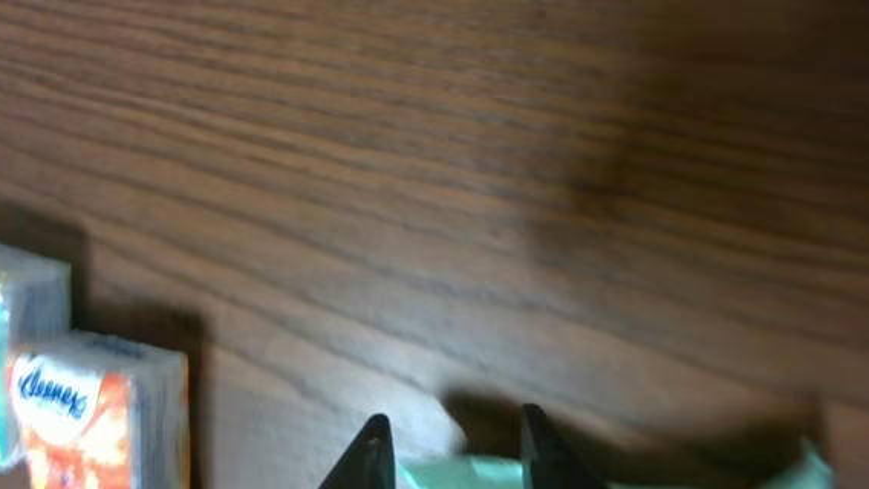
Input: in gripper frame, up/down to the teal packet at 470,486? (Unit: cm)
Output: 4.2 down
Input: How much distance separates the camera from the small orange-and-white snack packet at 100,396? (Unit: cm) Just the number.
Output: 15.1
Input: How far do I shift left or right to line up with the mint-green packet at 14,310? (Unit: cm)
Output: 14.2 left
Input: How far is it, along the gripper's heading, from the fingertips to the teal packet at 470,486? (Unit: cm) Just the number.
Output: 3.1
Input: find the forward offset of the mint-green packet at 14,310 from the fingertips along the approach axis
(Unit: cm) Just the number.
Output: 7.0
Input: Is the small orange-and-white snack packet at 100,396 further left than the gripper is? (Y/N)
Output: Y.
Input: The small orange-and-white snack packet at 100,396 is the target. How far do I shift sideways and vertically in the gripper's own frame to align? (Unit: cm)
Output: 10.6 left and 2.6 down
